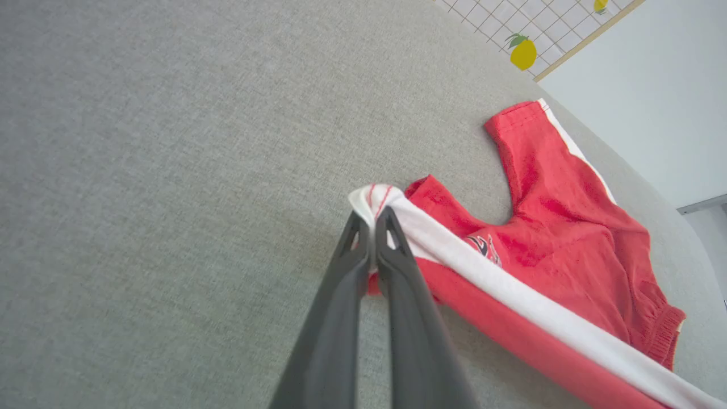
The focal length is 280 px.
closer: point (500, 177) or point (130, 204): Point (130, 204).
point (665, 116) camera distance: 968 millimeters.
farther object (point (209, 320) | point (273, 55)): Point (273, 55).
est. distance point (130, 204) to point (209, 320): 68 millimeters.
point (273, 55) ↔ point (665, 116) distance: 1433 millimeters.
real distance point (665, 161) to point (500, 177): 1452 millimeters.
